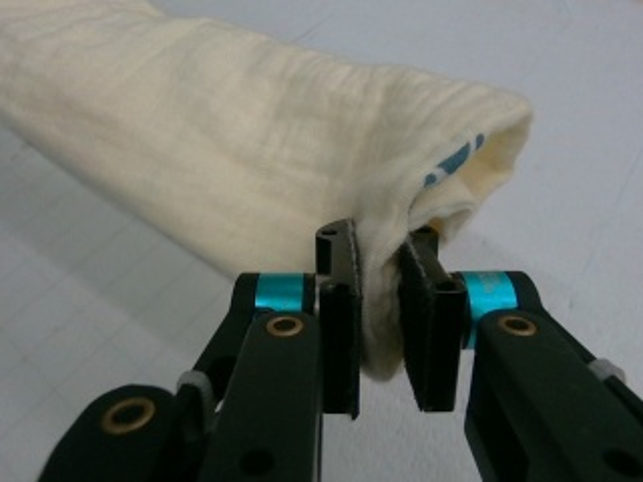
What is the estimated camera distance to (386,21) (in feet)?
0.951

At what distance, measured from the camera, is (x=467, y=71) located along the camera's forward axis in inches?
10.10

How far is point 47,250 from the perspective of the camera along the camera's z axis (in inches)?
7.53

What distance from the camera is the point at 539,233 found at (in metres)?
0.190

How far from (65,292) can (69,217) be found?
1.58 inches

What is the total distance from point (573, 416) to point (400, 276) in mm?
50

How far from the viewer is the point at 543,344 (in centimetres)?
6.4

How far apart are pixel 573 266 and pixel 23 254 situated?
0.237m

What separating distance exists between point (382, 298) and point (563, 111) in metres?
0.201

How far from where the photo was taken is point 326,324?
78 mm

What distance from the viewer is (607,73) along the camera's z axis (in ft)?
0.833

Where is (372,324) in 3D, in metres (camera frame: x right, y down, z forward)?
(0.011, 0.018, 0.094)

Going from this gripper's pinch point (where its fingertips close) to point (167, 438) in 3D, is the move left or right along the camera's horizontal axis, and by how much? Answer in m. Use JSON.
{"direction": "left", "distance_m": 0.028}

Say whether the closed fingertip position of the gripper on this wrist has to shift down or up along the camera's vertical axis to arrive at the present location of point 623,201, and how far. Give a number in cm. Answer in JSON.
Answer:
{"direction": "up", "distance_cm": 2.7}

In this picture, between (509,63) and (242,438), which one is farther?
(509,63)

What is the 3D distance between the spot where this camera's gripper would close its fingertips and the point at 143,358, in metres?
0.098

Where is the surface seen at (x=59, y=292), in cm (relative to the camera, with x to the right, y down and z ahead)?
(-10.8, 2.1, 17.9)

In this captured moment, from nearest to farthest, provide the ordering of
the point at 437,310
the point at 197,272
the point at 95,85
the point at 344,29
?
the point at 437,310 < the point at 95,85 < the point at 197,272 < the point at 344,29

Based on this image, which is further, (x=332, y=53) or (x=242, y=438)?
(x=332, y=53)

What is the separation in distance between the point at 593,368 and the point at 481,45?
0.851 ft

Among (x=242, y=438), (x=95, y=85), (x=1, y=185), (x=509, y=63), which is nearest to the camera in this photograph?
(x=242, y=438)

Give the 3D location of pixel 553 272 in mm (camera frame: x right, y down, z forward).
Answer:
(97, 13, 180)

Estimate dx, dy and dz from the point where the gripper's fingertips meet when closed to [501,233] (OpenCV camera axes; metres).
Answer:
(0.069, -0.012, 0.079)

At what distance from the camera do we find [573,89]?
0.246m

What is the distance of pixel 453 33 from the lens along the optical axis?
281 millimetres

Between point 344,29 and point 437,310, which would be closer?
point 437,310

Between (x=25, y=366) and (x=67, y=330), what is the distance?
0.018 meters
